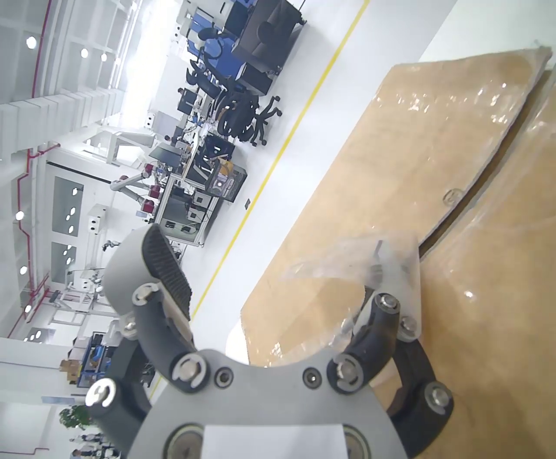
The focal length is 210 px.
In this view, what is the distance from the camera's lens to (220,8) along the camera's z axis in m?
2.733

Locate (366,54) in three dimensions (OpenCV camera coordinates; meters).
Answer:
(0.675, -1.253, 1.393)

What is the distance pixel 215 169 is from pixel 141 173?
136.4cm

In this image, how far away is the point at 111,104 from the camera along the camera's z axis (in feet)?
17.984

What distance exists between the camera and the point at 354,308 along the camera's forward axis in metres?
0.143

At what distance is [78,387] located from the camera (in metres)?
4.099

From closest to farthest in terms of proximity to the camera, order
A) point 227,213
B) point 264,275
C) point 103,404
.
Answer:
point 103,404 < point 264,275 < point 227,213

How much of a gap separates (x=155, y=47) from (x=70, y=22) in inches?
66.43

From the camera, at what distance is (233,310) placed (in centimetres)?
200.1

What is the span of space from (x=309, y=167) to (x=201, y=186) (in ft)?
6.426

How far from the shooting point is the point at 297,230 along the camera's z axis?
0.228m

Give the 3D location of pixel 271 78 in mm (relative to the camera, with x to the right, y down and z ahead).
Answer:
(8, -2232, 2976)

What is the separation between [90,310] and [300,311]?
5.805m

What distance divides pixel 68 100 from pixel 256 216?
233.66 inches

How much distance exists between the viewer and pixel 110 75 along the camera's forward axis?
5.063 meters

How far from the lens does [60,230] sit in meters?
5.358

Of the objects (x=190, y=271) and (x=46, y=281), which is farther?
(x=46, y=281)

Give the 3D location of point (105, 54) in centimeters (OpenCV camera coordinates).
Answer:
(-415.6, -441.6, 472.5)

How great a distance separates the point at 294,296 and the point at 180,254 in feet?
17.130

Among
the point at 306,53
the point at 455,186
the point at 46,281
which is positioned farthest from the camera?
the point at 46,281

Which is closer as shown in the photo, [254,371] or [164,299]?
[254,371]

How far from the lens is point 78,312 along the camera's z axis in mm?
4146

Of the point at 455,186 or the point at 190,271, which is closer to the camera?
the point at 455,186
